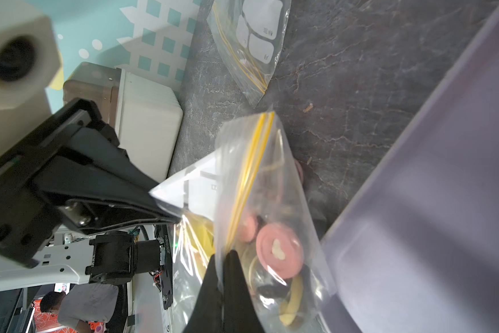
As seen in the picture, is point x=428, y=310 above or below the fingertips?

below

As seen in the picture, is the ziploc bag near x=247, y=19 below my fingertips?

no

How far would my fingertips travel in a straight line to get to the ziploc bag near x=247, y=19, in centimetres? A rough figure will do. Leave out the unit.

19

